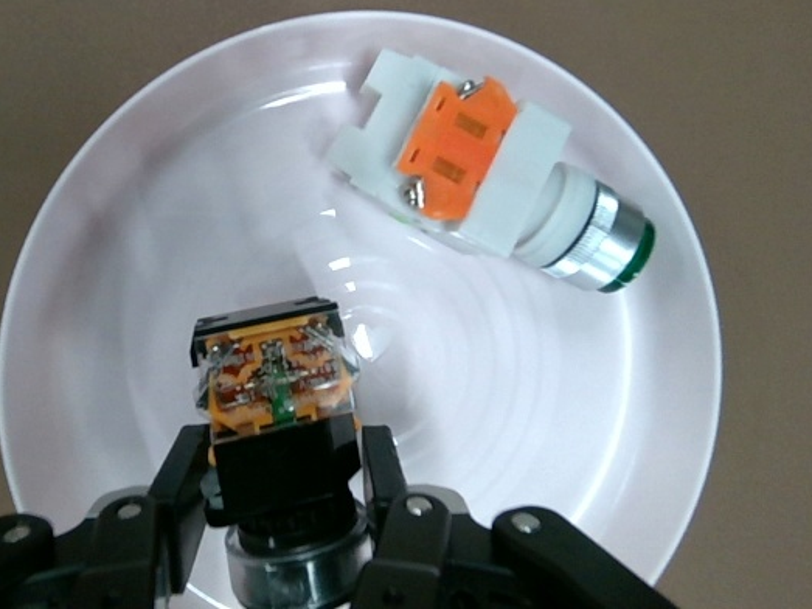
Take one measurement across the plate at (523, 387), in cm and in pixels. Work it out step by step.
True span ≈ 18.0 cm
Opposite edges: (22, 253), (715, 313)
Span in the image = √((715 − 22)² + (313 − 253)²) = 696 px
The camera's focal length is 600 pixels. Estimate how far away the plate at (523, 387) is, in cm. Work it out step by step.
Distance from the camera = focal length × true span ÷ span in the image = 600 × 18.0 ÷ 696 = 15.5 cm
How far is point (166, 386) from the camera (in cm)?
16.0
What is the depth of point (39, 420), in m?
0.150
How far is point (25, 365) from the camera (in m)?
0.148
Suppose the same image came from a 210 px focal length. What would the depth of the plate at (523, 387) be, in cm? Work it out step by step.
Distance from the camera = focal length × true span ÷ span in the image = 210 × 18.0 ÷ 696 = 5.4 cm
